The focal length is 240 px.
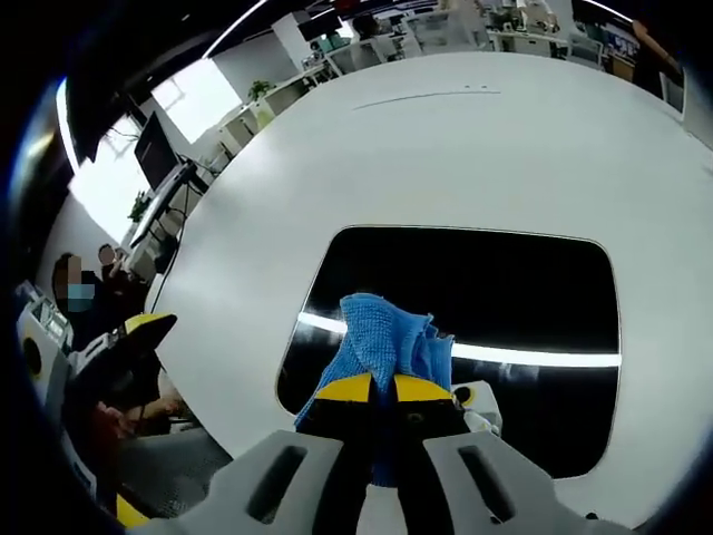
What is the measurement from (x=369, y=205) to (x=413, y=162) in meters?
0.077

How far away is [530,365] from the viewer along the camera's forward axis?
102mm

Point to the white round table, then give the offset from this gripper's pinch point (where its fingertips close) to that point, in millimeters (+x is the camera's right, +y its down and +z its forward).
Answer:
[445,145], offset (79, -204, 111)

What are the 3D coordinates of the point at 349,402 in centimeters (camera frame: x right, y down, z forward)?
(-0.7, 5.0, 7.9)

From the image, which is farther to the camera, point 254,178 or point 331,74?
point 331,74

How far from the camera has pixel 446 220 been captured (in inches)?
7.10

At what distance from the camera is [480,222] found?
16.7 centimetres

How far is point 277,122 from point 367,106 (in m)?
0.453

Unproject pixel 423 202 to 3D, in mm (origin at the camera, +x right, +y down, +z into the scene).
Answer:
(50, -62, 201)

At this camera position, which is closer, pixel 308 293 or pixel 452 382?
pixel 452 382

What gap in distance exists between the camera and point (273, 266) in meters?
0.232

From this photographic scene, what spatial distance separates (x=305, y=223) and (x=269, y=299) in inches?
3.62

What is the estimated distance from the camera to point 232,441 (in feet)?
0.468

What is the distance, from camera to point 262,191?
1.149 feet

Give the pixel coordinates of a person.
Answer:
(79,295)

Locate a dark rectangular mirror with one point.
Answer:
[500, 290]

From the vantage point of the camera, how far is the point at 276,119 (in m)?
0.715

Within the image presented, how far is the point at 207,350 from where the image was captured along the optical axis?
210 mm

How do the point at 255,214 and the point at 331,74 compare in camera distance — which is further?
the point at 331,74

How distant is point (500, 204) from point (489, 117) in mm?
190

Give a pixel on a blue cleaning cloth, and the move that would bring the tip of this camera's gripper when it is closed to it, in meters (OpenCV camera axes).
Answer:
(384,339), offset (-0.003, -0.022, -0.018)
